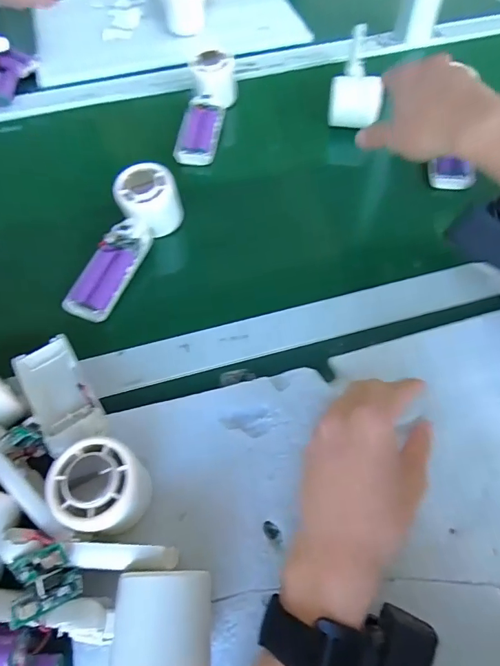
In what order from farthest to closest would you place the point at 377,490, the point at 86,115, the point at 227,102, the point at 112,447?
the point at 86,115 > the point at 227,102 > the point at 112,447 > the point at 377,490

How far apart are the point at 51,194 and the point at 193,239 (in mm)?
315

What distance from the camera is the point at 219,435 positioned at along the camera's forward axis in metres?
0.336

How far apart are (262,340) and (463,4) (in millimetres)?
1652

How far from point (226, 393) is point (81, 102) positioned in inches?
20.19

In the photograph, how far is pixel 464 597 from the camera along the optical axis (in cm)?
27.8

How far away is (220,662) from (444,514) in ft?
0.588

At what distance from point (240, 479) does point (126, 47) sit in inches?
26.05

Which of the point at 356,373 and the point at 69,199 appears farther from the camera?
the point at 69,199

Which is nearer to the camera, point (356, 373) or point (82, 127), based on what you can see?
point (356, 373)

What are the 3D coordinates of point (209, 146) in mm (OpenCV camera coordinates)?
(-49, -225, 519)

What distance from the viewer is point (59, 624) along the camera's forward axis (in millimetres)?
241

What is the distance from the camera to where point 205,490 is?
0.316 metres

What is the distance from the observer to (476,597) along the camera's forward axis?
0.912 feet

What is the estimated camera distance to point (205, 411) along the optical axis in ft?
1.130

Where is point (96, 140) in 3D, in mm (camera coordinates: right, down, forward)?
(-287, -361, 802)

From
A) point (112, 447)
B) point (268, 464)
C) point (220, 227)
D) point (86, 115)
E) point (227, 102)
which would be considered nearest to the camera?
point (112, 447)

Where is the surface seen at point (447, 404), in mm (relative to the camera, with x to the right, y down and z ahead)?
(158, 57, 344)

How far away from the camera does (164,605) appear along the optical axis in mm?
247

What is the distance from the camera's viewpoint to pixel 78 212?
0.812m

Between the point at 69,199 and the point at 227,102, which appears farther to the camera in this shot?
the point at 69,199

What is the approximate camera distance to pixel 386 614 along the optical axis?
25.8 cm

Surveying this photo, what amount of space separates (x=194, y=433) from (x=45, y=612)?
141 mm
